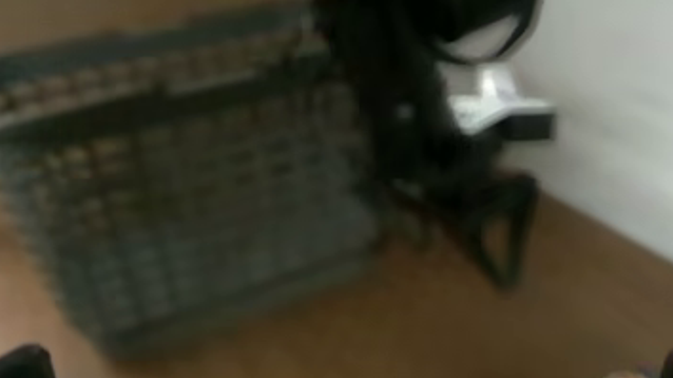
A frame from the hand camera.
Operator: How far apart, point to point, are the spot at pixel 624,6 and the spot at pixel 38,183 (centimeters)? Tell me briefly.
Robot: Between the spot at pixel 624,6 and the spot at pixel 38,183, the distance is 61.4 centimeters.
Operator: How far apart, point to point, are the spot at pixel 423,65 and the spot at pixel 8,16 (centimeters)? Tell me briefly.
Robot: Between the spot at pixel 423,65 and the spot at pixel 8,16, the distance is 68.0 centimeters.
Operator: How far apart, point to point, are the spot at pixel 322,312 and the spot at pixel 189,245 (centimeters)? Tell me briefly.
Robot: Between the spot at pixel 322,312 and the spot at pixel 189,245, the distance is 16.5 centimeters.
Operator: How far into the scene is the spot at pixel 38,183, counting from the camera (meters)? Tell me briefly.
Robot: The spot at pixel 38,183 lies at roughly 0.525 meters from the camera.
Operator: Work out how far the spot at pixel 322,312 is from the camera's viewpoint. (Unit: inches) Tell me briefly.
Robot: Looking through the camera, the spot at pixel 322,312 is about 26.6 inches away.
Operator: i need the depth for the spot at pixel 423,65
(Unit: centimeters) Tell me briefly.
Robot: The camera is separated from the spot at pixel 423,65 by 36.1 centimeters.
